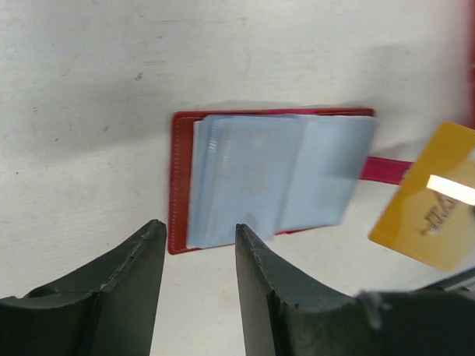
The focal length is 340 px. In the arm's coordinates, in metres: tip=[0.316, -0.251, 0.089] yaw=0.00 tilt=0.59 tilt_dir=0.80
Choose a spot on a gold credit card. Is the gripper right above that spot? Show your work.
Gold credit card: at (472, 167)
Spot straight below the gripper: (152, 167)
Gap right in the picture ≈ 0.156 m
Gap up in the picture ≈ 0.012 m
Picture right, in the arm's axes = (cos(yaw), sin(yaw)) = (cos(0.00), sin(0.00)) = (1.000, 0.000)
Picture up, in the arm's axes = (-sin(yaw), cos(yaw)) = (0.000, 1.000)
Move = gap right × picture right + gap up × picture up = 0.156 × (1.000, 0.000) + 0.012 × (0.000, 1.000) = (0.156, 0.012) m
Target = tip + move = (0.316, -0.251) + (0.156, 0.012) = (0.472, -0.239) m
Distance to move = √(0.156² + 0.012²) = 0.156 m
Lined up (within 0.02 m)? 0.156 ≥ 0.02, so no
